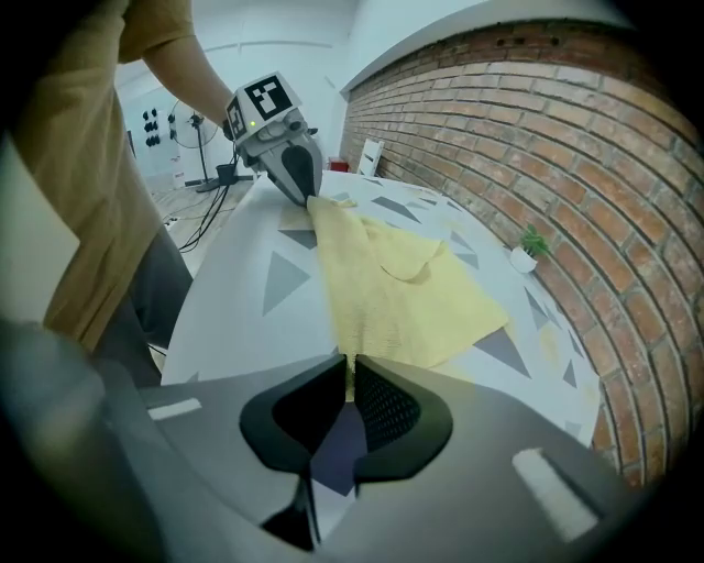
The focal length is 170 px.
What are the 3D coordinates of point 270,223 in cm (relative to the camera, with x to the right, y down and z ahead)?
(-11.6, -7.1, 21.0)

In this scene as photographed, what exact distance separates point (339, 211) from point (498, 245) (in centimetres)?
40.6

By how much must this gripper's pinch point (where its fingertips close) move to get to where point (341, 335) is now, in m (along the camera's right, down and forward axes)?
(-0.003, -0.004, 0.021)

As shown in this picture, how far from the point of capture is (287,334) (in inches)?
4.52

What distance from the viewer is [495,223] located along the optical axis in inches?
14.60

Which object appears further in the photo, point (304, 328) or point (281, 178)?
point (281, 178)

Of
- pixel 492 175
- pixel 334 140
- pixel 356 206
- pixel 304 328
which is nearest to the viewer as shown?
pixel 304 328

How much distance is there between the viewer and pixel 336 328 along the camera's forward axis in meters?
0.129

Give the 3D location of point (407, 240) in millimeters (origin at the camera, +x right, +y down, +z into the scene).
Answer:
(78, -50, 231)

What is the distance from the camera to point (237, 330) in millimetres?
107

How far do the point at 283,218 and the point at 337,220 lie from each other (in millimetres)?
81

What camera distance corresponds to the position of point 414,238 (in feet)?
0.785

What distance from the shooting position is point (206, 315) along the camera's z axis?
0.107 m

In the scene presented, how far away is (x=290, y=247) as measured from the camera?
0.599 feet

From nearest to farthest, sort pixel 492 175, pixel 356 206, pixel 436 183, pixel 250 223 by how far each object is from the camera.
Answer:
pixel 250 223 < pixel 356 206 < pixel 492 175 < pixel 436 183

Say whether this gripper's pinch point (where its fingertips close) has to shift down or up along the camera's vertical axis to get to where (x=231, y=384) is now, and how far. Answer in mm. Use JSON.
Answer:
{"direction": "down", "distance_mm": 32}

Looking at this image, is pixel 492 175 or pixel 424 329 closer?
pixel 424 329

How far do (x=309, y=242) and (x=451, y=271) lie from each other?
0.193 meters

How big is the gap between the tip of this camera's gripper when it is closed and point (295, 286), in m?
0.075

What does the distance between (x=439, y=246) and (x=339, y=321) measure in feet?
0.652

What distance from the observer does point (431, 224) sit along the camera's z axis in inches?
12.39

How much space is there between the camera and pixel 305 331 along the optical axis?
12.0cm

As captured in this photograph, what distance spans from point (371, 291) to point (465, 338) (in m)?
0.107

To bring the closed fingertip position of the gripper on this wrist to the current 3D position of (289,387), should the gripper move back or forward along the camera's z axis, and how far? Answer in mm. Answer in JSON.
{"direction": "back", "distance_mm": 43}

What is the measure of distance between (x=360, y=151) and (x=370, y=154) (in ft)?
1.667

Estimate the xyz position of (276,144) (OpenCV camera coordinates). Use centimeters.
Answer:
(-11.1, -18.8, 18.9)

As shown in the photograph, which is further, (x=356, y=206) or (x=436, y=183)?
(x=436, y=183)
